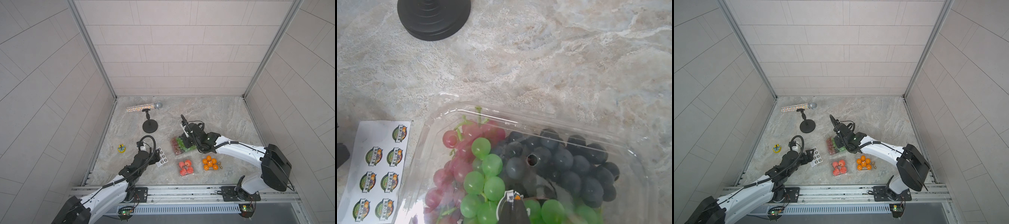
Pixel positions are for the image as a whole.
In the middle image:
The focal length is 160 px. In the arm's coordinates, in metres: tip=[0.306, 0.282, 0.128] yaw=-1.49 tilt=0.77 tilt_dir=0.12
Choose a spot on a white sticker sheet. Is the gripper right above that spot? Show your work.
White sticker sheet: at (360, 187)
Where the gripper would land: (516, 188)
Offset right in the image ≈ -0.201 m
Offset up in the image ≈ -0.002 m
Image right, in the arm's axes = (cos(yaw), sin(yaw)) = (cos(-1.49), sin(-1.49)) = (0.081, -0.997)
Image up, in the arm's axes = (-sin(yaw), cos(yaw)) = (0.997, 0.081)
Move = offset right · image right + offset up · image up = -0.201 · (0.081, -0.997) + (-0.002) · (0.997, 0.081) = (-0.018, 0.200) m
Target = tip + move = (0.306, 0.282) + (-0.018, 0.200) = (0.288, 0.482) m
Length of the move = √((-0.018)² + 0.200²) = 0.201 m
Lined up (within 0.02 m)? 0.201 ≥ 0.02, so no
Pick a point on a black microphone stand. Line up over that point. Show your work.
Black microphone stand: at (434, 6)
Where the gripper would land: (516, 188)
Offset right in the image ≈ -0.126 m
Offset up in the image ≈ 0.242 m
Image right, in the arm's axes = (cos(yaw), sin(yaw)) = (cos(-1.49), sin(-1.49)) = (0.081, -0.997)
Image up, in the arm's axes = (-sin(yaw), cos(yaw)) = (0.997, 0.081)
Move = offset right · image right + offset up · image up = -0.126 · (0.081, -0.997) + 0.242 · (0.997, 0.081) = (0.231, 0.145) m
Target = tip + move = (0.306, 0.282) + (0.231, 0.145) = (0.537, 0.427) m
Length of the move = √(0.231² + 0.145²) = 0.273 m
Lined up to begin with (within 0.02 m)? 0.273 ≥ 0.02, so no
